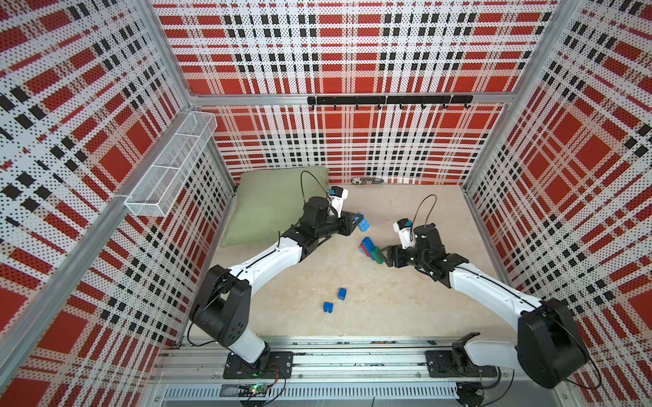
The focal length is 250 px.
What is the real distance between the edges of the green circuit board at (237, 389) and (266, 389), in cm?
10.3
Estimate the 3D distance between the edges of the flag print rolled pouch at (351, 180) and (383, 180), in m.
0.156
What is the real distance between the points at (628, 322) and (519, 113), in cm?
71.7
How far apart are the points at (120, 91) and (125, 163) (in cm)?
18.6
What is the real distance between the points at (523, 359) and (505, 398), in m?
0.363
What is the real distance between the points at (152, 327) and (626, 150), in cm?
133.4
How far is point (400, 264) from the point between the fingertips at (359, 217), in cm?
19.9
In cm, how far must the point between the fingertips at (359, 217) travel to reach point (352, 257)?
23.3
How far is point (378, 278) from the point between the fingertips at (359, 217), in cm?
26.7
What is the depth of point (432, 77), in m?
0.877
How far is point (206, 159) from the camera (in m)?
1.067
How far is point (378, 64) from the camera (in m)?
0.840
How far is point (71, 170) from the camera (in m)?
0.529
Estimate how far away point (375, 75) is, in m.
0.871
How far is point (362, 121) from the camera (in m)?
1.019
